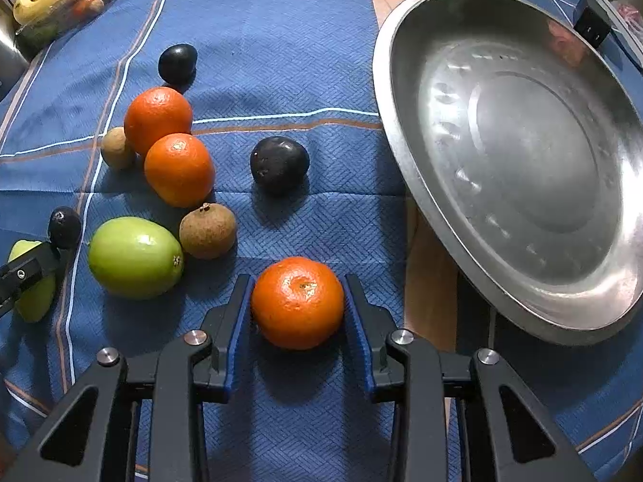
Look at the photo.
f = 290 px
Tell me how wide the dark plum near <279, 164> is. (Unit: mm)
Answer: Looks like 26 mm.
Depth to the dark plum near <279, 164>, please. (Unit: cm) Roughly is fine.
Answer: Depth: 12 cm.
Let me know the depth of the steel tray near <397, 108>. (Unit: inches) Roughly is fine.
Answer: Looks like 4 in.
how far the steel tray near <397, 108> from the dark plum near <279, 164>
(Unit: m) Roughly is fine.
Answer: Close to 0.06 m.
